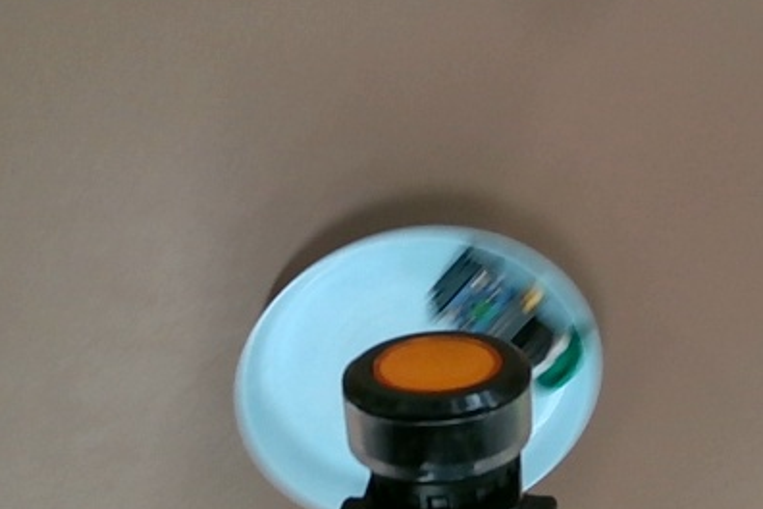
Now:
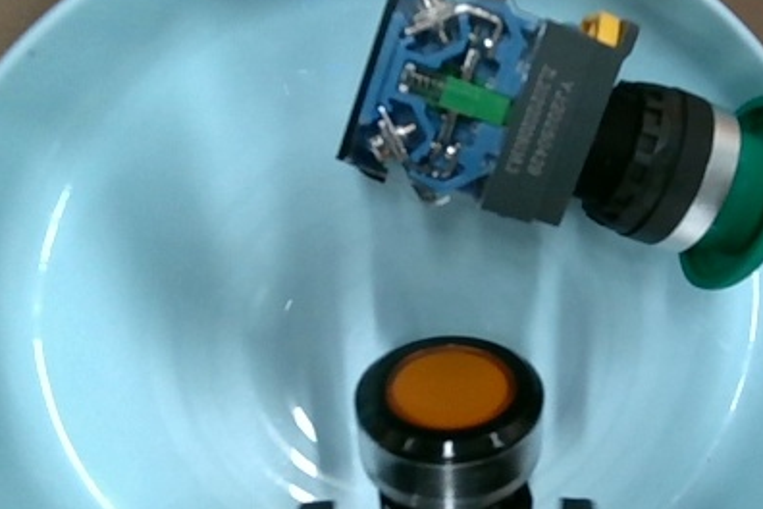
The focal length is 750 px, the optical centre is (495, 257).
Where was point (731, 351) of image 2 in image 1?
[540, 411]
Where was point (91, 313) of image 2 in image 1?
[306, 323]
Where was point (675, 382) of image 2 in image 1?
hidden
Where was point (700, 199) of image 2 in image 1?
[543, 363]
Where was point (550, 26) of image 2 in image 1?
[514, 300]
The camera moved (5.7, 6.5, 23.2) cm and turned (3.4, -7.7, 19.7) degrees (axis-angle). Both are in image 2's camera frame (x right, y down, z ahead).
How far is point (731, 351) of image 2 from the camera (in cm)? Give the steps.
Match in image 1: (540, 411)
Lens distortion: small
Without the rotation = (540, 411) rotated by (-3.4, 7.7, -19.7) degrees = (701, 418)
Disparity in y = 418 - 351 = 67 px
Pixels from centre = 418 - 257 = 161 px
Depth = (focal length * move down - pixels from centre * move ahead) / disparity = (750 * 6.5 - 161 * 23.2) / 67 = (4875 - 3735.2) / 67 = 1139.8 / 67 = 17.0 cm
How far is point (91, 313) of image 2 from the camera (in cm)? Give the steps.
Match in image 1: (306, 323)
Lens distortion: small
Without the rotation = (306, 323) rotated by (-3.4, 7.7, -19.7) degrees = (447, 408)
Disparity in x = 447 - 91 = 356 px
Pixels from centre = 447 - 495 = -48 px
Depth = (focal length * move right - pixels from centre * move ahead) / disparity = (750 * 5.7 - (-48) * 23.2) / 356 = (4275 - (-1113.6)) / 356 = 5388.6 / 356 = 15.1 cm
